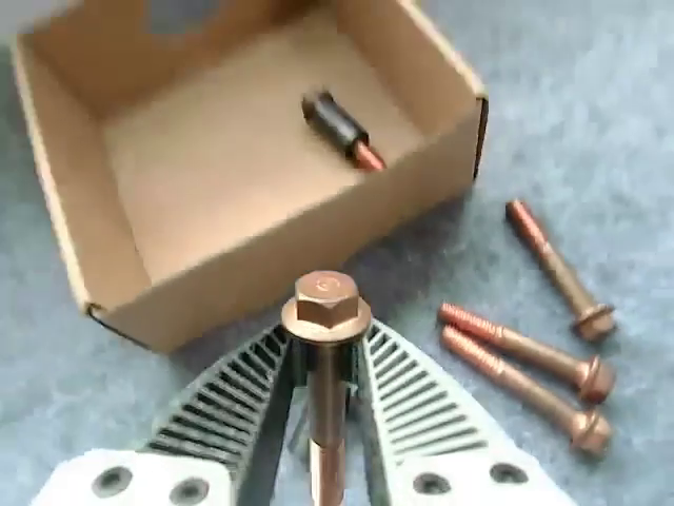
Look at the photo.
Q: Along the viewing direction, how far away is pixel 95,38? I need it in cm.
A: Maybe 27.9 centimetres.
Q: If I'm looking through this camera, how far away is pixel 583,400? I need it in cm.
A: Roughly 19.2 centimetres.
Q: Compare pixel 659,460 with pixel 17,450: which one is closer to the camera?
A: It looks like pixel 659,460 is nearer.
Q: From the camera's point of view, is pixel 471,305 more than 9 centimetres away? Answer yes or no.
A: yes
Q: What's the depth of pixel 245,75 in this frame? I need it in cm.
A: Roughly 29.3 centimetres from the viewpoint.
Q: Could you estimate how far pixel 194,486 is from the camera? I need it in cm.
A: It's 7.0 centimetres away.
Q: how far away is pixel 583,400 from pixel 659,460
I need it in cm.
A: It's about 3.4 centimetres.
